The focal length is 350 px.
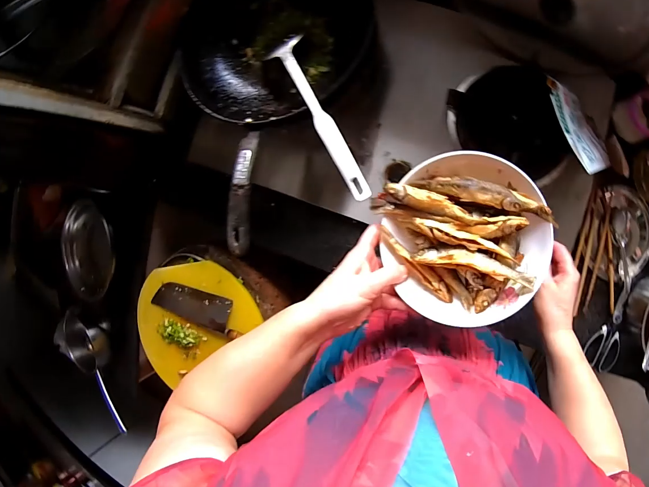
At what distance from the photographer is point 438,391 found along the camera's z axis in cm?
24.7

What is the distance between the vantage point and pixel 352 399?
0.26 meters

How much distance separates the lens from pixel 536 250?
1.029ft

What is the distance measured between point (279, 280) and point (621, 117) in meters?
0.76

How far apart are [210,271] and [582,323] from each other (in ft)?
2.43

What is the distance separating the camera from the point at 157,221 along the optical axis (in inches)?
30.54

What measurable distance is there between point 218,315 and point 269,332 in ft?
1.29

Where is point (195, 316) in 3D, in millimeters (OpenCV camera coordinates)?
(-288, 155, 723)

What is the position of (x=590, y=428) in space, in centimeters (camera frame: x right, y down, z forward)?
(30.1, 22.1, 27.8)

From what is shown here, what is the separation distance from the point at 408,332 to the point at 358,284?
0.413 feet

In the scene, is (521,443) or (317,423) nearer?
(521,443)

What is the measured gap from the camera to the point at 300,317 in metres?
0.35

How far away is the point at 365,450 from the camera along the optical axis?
20.6cm

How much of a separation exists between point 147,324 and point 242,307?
292mm

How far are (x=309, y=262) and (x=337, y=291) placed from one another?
37.1 centimetres

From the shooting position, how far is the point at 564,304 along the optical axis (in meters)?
0.34

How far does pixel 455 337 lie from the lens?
0.41 meters

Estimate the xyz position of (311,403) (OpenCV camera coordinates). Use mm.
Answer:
(-14, 133, 271)

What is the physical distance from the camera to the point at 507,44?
457 millimetres
